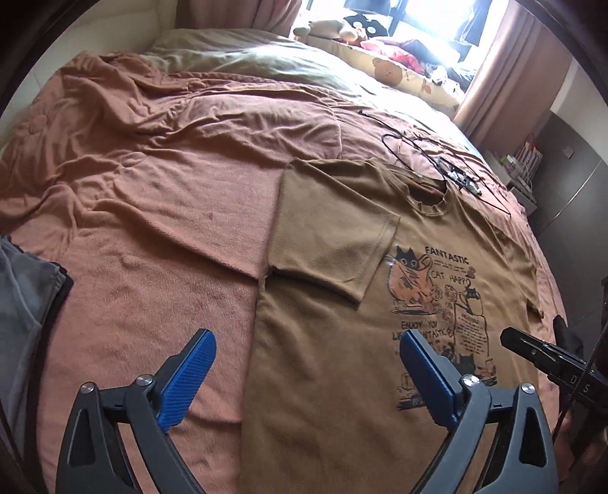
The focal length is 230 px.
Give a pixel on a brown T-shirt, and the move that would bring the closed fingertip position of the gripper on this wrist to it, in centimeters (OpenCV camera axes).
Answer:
(326, 342), offset (2.1, 4.2, 9.1)

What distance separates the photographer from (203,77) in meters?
0.483

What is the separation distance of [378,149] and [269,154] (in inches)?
9.35

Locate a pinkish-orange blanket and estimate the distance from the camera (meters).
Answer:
[151,189], 0.287 meters

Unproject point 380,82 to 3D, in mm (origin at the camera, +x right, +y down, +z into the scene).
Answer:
(452, -1088, 1039)

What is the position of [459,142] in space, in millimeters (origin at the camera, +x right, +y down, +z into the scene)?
(683, -538, 769)

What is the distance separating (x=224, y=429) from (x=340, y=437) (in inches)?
4.09

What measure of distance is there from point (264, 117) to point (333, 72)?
51.3 cm

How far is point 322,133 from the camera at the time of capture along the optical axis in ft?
1.401

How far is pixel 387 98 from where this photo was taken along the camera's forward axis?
0.808 m

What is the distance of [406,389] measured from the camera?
0.686 ft

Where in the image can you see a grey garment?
(22, 304)

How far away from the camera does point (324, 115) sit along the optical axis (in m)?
0.468

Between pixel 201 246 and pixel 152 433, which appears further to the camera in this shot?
pixel 201 246

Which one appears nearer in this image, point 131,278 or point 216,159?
point 131,278

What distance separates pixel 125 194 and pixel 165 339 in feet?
0.771

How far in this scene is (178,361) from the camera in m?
0.083

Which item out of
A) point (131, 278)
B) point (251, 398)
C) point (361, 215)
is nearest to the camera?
point (251, 398)

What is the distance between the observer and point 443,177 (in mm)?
478

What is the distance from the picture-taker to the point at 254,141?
37.9 centimetres
